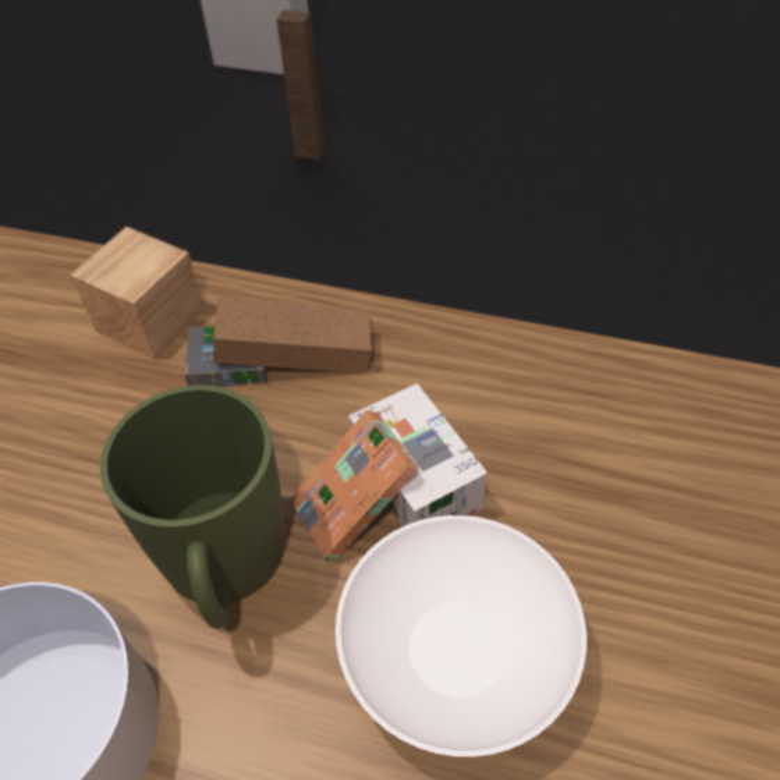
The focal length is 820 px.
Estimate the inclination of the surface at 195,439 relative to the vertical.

3°.

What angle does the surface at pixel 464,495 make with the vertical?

0°.

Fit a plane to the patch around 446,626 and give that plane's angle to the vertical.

90°.

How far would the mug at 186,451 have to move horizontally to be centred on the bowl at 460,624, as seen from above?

15.9 cm.

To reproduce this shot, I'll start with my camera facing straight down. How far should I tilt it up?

39°.

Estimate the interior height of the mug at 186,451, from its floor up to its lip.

10.0 cm.

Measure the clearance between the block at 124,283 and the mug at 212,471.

12.9 cm.

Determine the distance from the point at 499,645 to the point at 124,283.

35.4 cm.

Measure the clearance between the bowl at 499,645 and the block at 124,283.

24.5 cm.

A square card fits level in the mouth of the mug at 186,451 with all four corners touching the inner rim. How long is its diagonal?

8.3 cm.

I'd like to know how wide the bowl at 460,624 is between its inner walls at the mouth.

12.9 cm.

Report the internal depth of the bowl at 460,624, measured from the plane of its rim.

3.4 cm.

